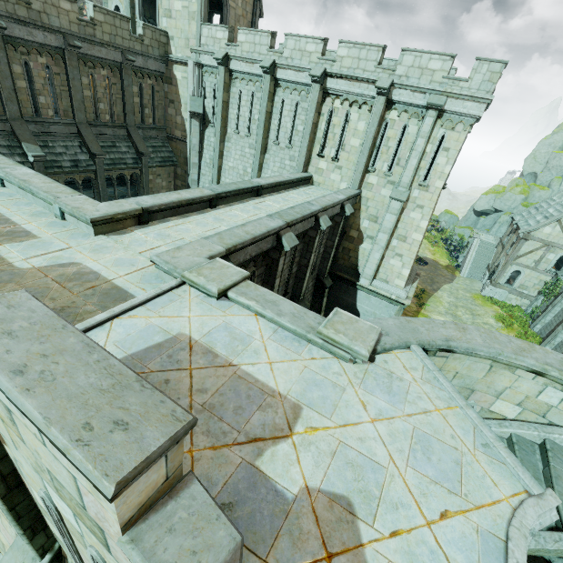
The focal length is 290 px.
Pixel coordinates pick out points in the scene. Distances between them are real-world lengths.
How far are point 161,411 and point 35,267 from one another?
6134 mm

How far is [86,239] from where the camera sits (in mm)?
7674

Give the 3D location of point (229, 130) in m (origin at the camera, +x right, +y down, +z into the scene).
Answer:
(-3.55, -10.35, 20.11)

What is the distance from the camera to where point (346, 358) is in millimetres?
5031

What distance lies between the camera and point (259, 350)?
16.2ft

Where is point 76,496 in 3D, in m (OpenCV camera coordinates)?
(-1.71, 1.79, 2.43)

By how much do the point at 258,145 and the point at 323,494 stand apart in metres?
19.2

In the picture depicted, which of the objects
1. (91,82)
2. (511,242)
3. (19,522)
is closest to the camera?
(19,522)

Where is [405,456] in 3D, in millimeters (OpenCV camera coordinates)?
(1632, 2304, 3798)

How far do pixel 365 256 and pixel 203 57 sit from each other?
16467 mm

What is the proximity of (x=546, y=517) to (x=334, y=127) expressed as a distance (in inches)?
693

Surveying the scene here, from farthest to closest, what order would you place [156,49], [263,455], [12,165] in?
1. [156,49]
2. [12,165]
3. [263,455]

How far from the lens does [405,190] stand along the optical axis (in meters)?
15.7

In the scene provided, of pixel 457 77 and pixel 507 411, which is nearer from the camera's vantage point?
pixel 507 411

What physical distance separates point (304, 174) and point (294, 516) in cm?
1734

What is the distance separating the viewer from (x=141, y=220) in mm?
8846

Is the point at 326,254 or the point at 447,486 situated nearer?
the point at 447,486

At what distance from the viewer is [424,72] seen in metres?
13.6

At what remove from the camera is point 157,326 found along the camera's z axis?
498 cm

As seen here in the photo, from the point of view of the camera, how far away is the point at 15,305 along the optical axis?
110 inches

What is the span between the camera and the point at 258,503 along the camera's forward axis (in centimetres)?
306

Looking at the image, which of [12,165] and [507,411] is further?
[12,165]

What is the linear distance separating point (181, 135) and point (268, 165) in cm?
787
